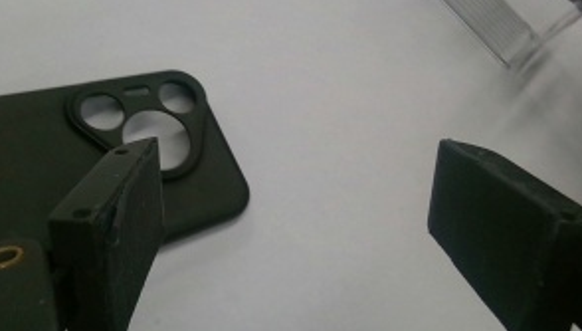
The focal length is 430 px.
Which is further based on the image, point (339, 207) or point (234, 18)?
point (234, 18)

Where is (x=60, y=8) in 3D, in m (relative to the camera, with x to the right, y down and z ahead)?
(-0.112, -0.076, 0.199)

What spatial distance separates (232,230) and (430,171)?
14.2cm

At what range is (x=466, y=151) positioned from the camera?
96 mm

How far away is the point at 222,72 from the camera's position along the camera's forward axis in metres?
0.231

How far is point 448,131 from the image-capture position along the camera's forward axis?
0.302 meters

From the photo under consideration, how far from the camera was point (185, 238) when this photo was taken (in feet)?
0.590

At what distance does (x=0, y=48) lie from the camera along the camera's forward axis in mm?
176

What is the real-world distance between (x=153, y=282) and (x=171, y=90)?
89mm

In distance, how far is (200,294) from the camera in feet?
0.569

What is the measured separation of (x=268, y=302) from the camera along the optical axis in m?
0.186

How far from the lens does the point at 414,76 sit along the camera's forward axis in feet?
1.027

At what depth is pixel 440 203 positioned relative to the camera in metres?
0.102

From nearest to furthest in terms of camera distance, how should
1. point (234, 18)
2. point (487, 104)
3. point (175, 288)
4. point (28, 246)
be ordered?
point (28, 246)
point (175, 288)
point (234, 18)
point (487, 104)

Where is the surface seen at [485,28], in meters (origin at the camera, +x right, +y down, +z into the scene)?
(0.171, -0.121, 0.394)

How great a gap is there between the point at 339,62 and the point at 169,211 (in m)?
0.160

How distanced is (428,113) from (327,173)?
10.6 cm

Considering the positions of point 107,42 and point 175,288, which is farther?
point 107,42

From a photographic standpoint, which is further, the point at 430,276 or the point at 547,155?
the point at 547,155

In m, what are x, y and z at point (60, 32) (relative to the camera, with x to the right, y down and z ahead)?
(-0.109, -0.063, 0.193)

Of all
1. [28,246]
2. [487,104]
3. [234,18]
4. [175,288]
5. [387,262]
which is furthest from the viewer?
[487,104]

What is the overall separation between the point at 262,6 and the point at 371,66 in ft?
0.272

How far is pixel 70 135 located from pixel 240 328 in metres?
0.104
